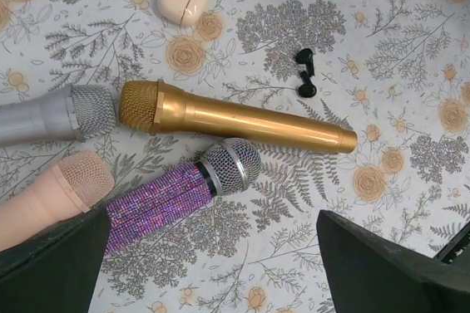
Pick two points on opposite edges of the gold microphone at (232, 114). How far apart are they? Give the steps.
True size ~ 21.2 cm
Edge pixels: (120, 103), (338, 125)
Size in the image = sqrt((338 - 120)**2 + (125 - 103)**2) = 219 px
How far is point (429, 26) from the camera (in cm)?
43.3
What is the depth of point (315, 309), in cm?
36.0
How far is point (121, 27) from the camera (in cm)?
34.5
